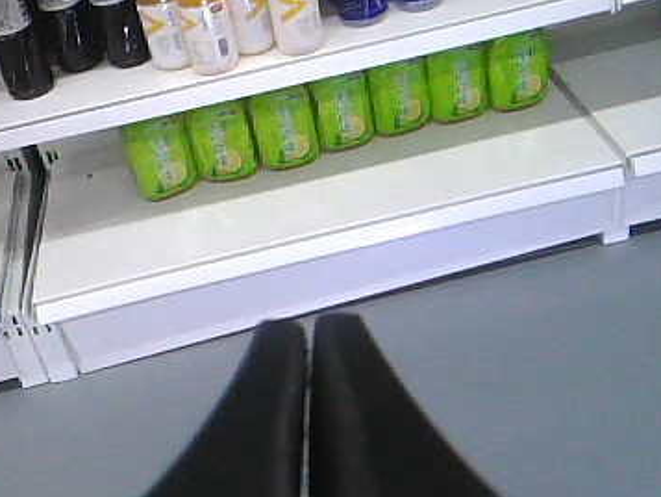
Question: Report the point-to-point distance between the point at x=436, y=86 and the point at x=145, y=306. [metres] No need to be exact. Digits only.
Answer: 0.6

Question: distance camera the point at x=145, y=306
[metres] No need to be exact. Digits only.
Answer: 1.4

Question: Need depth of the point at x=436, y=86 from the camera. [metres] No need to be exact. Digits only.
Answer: 1.5

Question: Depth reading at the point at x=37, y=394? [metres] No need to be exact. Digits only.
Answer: 1.4

